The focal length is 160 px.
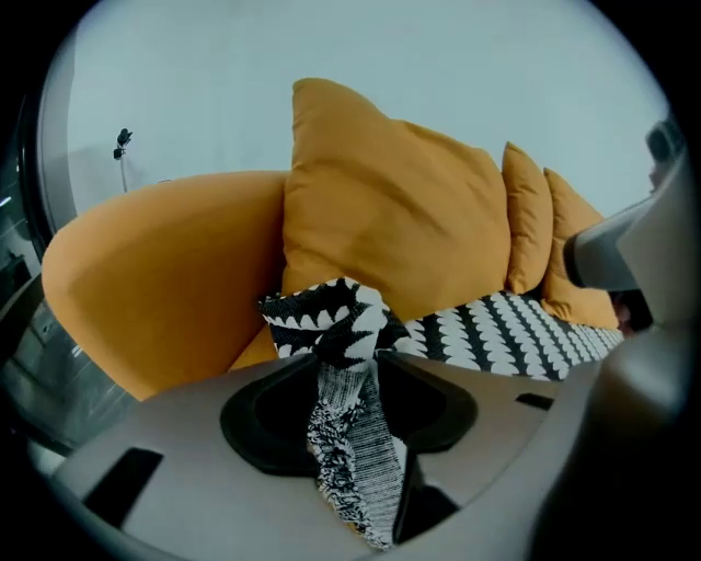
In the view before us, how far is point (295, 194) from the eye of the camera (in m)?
0.158

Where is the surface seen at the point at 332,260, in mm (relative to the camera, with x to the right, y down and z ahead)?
(-15, -15, 153)

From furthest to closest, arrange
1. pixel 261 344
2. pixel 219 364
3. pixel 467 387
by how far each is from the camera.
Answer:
pixel 261 344 > pixel 219 364 > pixel 467 387

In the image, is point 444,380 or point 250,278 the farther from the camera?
point 250,278

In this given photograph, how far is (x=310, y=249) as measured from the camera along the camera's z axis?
0.508 feet

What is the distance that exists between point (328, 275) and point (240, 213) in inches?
4.20

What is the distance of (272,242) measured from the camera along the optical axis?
0.571 feet

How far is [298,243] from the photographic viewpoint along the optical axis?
0.159 m

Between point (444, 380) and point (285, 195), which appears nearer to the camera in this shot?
point (444, 380)

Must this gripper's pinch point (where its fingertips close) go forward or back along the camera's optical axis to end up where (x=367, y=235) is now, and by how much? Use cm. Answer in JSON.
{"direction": "forward", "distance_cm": 4.5}

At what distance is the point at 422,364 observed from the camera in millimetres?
66

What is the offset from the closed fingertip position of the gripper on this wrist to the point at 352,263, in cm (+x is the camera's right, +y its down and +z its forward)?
(-0.4, -6.5, 4.4)

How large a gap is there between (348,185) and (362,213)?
0.031 metres

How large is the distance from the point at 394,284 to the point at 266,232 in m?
0.146

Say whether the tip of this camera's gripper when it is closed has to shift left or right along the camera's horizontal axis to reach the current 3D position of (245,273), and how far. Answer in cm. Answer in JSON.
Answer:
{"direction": "left", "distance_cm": 11.0}

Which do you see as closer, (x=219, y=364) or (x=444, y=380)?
(x=444, y=380)

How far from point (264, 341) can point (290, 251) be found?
0.366ft

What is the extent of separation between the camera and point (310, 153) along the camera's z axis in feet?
0.484

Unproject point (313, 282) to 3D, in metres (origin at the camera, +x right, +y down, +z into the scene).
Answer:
(-0.032, 0.006, 0.151)

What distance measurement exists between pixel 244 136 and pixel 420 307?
97.2 centimetres

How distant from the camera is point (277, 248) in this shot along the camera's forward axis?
7.21 inches

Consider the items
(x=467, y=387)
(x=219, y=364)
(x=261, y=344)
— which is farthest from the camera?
(x=261, y=344)

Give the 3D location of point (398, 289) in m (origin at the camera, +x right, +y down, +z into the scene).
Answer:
(0.050, 0.014, 0.161)

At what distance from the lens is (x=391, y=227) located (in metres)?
0.157

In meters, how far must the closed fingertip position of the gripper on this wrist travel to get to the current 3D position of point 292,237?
0.124

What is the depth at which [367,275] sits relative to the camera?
0.512 feet

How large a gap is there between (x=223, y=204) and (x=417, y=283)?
20.7cm
